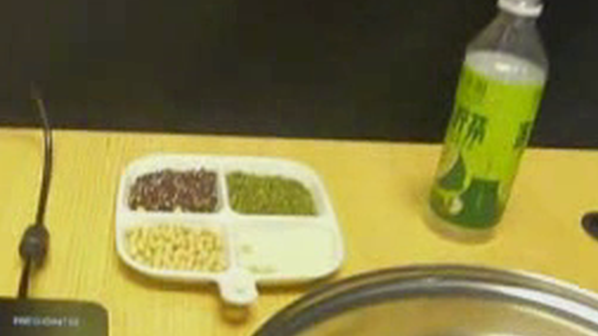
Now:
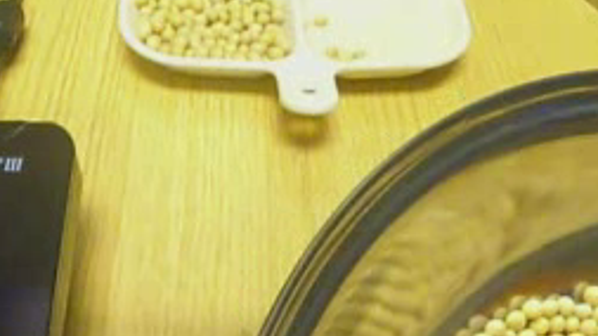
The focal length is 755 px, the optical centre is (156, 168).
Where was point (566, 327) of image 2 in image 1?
out of view
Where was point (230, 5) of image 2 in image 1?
[188, 237]
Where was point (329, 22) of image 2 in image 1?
[251, 249]
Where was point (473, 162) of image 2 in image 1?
[326, 316]
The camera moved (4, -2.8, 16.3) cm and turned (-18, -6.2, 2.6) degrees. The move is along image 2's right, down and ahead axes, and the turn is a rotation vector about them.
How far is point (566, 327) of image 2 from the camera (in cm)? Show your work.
In image 1: out of view, so can't triangulate
Depth ≈ 18.8 cm
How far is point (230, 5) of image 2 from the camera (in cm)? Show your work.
In image 1: (188, 237)
Lens distortion: too large to triangulate
Depth ≈ 31.5 cm
